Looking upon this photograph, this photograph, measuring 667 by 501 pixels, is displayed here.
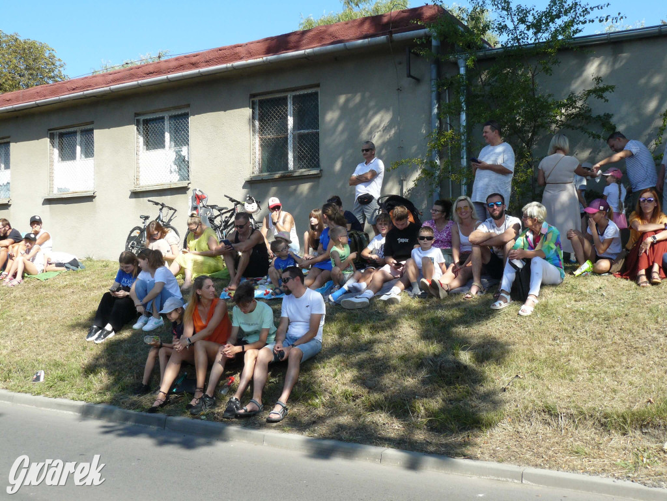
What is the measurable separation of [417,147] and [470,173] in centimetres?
143

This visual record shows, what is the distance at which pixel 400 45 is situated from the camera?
497 inches

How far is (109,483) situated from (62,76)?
35.5m

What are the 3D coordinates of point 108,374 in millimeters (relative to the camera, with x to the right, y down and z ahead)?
(-3033, 1673, 9016)

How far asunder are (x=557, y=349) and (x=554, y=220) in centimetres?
321

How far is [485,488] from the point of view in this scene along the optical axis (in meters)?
5.26

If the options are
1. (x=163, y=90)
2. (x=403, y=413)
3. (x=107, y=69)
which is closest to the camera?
(x=403, y=413)

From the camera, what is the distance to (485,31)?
38.9ft

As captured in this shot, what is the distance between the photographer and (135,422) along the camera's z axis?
25.2ft

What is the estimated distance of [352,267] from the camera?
33.4ft

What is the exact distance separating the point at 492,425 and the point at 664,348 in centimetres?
203

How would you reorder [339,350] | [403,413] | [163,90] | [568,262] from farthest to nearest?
[163,90]
[568,262]
[339,350]
[403,413]

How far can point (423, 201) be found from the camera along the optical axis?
12.5 meters

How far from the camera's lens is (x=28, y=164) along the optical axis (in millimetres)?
18016

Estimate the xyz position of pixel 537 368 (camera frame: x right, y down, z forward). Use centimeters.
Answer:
(207, 119, 679)

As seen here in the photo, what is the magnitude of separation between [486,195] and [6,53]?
31462mm

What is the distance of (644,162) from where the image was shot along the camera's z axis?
10.1 m

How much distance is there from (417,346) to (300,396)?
1.45m

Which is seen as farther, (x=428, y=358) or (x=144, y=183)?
(x=144, y=183)

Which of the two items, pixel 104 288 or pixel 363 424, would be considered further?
pixel 104 288

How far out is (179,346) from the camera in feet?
26.5

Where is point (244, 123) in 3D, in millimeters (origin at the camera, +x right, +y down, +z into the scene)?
(-1936, -2758, 14562)

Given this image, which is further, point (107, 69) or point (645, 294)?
point (107, 69)
